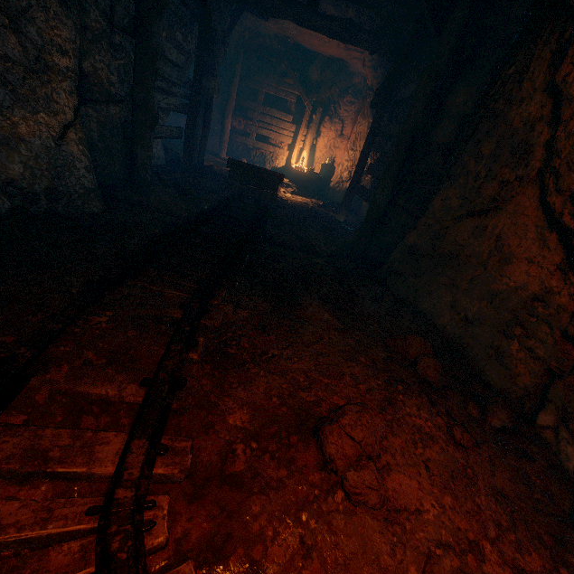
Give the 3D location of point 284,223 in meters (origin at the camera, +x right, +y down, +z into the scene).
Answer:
(-0.06, -1.29, 5.87)

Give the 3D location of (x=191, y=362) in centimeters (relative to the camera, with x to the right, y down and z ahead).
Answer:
(-66, 52, 199)

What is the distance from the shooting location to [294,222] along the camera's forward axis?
20.6 feet

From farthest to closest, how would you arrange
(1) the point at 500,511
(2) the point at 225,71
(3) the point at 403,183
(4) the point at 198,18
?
(2) the point at 225,71 → (4) the point at 198,18 → (3) the point at 403,183 → (1) the point at 500,511

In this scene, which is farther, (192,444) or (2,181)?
(2,181)

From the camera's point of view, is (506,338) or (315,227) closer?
(506,338)

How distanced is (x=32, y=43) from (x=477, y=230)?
502cm

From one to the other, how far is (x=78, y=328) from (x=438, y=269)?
3.61 meters

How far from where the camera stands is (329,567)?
49.6 inches

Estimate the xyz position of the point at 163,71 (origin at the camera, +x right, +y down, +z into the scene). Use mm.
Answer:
(-2239, -3891, 5227)

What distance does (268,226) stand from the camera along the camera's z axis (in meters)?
5.33

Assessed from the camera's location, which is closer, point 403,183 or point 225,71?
point 403,183

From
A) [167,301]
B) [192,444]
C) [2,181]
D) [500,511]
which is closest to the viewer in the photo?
[192,444]

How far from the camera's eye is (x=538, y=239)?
267 cm

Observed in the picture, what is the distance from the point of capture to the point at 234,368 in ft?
6.89

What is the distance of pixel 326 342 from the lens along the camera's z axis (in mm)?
2586

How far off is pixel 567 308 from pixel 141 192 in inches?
217

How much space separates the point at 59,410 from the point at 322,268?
336cm

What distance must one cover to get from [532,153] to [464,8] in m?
2.62

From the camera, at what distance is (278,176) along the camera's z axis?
19.6 ft

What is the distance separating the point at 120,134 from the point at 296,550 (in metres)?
5.61

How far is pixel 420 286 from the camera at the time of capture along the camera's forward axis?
11.9 ft

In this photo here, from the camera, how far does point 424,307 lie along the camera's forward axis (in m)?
3.56
